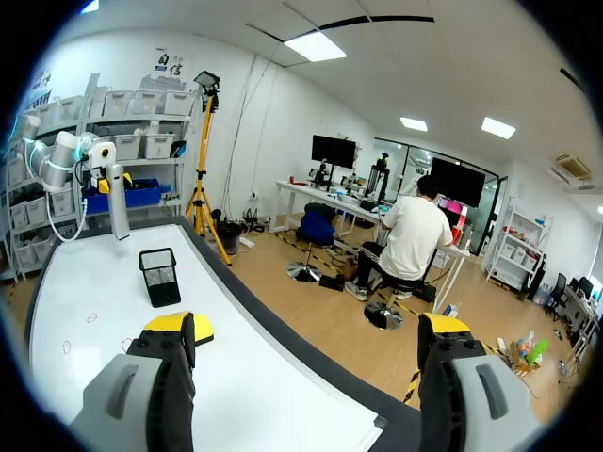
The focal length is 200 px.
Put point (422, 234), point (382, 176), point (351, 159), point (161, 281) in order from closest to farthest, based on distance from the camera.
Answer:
point (161, 281) → point (422, 234) → point (351, 159) → point (382, 176)

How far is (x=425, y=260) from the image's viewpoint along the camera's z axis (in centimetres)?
124.3

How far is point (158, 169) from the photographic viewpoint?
67.76 inches

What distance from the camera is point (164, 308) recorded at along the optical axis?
0.311 m

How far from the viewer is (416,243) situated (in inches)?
47.46

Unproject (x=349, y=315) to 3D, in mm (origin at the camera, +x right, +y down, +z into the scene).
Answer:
(351, 703, 1507)

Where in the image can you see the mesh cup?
(160,276)

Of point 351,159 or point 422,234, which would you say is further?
point 351,159

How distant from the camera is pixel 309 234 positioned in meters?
1.729

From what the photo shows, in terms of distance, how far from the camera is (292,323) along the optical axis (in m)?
1.335

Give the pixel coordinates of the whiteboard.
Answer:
(84, 377)

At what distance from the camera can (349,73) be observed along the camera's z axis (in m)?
2.381

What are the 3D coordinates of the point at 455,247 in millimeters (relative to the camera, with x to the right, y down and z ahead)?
(1275, 142, 1348)

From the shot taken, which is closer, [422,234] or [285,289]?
[422,234]

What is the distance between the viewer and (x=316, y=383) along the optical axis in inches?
9.86

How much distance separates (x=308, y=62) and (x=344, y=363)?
142.17 inches

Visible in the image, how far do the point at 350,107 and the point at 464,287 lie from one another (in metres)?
4.434

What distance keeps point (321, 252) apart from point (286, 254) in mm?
499

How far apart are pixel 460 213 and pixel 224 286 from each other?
216.8 centimetres

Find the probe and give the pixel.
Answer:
(118,202)
